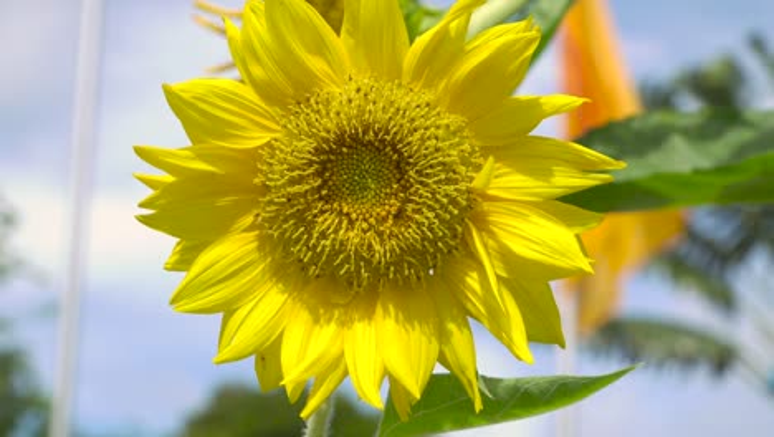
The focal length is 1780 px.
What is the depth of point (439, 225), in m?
0.59
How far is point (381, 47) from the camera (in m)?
0.58
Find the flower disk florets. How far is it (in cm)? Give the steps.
Pixel: (367, 182)
Edges: (262, 207), (480, 159)
Apparent span = √((480 - 262)² + (207 - 159)²) = 223 px
True span ≈ 7.5 cm
Depth = focal length × true span / apparent span = 1780 × 7.5 / 223 = 59.9 cm
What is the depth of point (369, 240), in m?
0.60
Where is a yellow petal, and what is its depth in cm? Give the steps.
Pixel: (546, 169)
Edges: (495, 172), (622, 164)
Apparent span = √((622 - 495)² + (172 - 164)²) = 127 px
True span ≈ 4.1 cm
Depth = focal length × true span / apparent span = 1780 × 4.1 / 127 = 57.5 cm
